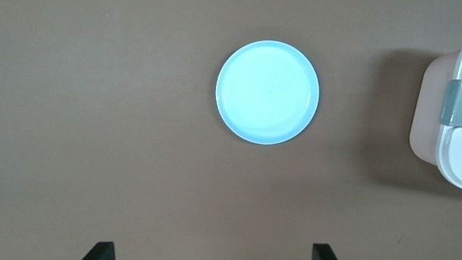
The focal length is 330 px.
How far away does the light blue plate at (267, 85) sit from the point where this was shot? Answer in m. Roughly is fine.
0.61 meters from the camera.

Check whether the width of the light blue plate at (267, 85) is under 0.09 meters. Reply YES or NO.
NO

